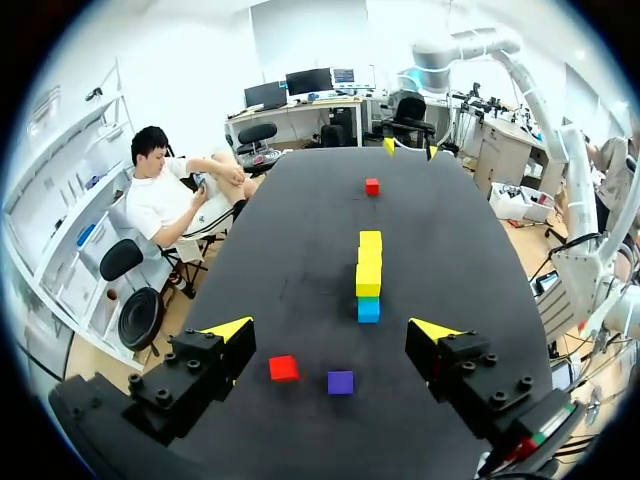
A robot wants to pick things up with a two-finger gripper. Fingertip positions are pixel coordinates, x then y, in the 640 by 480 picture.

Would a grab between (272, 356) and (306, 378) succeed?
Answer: Yes

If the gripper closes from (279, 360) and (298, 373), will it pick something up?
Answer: No

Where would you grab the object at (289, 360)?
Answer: [[268, 373], [304, 367]]

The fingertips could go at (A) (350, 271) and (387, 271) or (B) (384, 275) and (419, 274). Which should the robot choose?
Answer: A

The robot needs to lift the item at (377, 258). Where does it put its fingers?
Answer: [[350, 268], [386, 270]]

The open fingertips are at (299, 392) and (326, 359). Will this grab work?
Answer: No

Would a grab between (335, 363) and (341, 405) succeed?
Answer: Yes

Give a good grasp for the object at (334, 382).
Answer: [[322, 384], [360, 383]]

